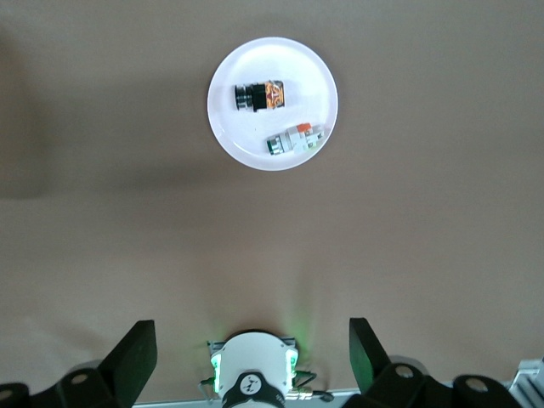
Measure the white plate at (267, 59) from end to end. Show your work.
True size ≈ 18.2 cm
Edges: (272, 37), (272, 170)
Size in the image = 170 - 37 = 133 px
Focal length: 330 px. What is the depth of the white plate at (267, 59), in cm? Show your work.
Distance from the camera = focal length × true size / size in the image = 330 × 18.2 / 133 = 45.2 cm
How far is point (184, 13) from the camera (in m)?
0.419
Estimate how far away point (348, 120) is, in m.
0.490
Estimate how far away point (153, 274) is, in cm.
61.2
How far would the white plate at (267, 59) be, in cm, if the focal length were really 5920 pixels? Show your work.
Distance from the camera = focal length × true size / size in the image = 5920 × 18.2 / 133 = 810.1 cm
